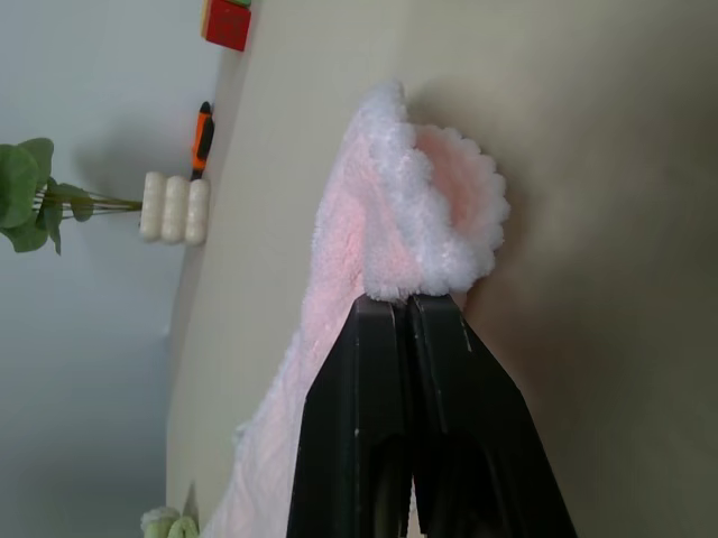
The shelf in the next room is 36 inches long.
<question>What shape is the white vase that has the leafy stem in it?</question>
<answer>It has a ribbed shape, like several rounded columns joined side by side.</answer>
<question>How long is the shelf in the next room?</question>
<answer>36 inches</answer>
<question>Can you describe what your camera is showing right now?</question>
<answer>Black gripper jaws hold a fluffy pink and white cloth over a pale surface, with a white vase of green leaves, an orange and black tool and a red block near a light wall.</answer>
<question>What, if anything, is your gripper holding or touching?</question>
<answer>Your gripper is pinching a soft pink cloth with white edging.</answer>
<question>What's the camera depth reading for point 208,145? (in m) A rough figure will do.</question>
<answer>0.61 m.</answer>
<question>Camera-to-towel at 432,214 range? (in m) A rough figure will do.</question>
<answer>0.08 m.</answer>
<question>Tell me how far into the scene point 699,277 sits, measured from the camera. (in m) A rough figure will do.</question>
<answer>0.07 m.</answer>
